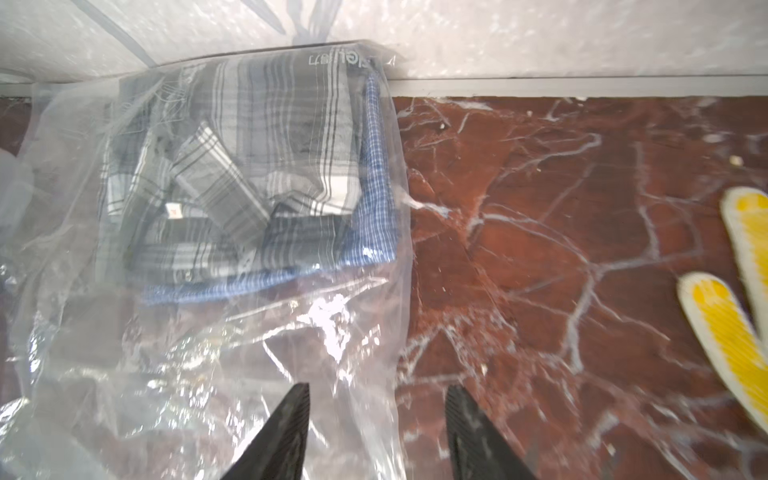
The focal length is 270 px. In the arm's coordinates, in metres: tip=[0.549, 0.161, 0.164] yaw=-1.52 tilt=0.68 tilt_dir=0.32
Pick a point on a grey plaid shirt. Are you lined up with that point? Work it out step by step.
Grey plaid shirt: at (230, 175)
Going straight down, the gripper lands at: (414, 333)
Error right in the image ≈ -0.174 m
Error up in the image ≈ 0.138 m
Image right, in the arm's axes = (cos(yaw), sin(yaw)) = (cos(-1.52), sin(-1.52)) = (0.051, -0.999)
Image up, in the arm's axes = (-sin(yaw), cos(yaw)) = (0.999, 0.051)
Move = error right × image right + error up × image up = -0.174 × (0.051, -0.999) + 0.138 × (0.999, 0.051) = (0.129, 0.181) m
Goal = tip + move = (0.549, 0.161) + (0.129, 0.181) = (0.678, 0.342) m
Length of the move = √(0.129² + 0.181²) = 0.222 m
Lined up (within 0.02 m)? 0.222 ≥ 0.02, so no
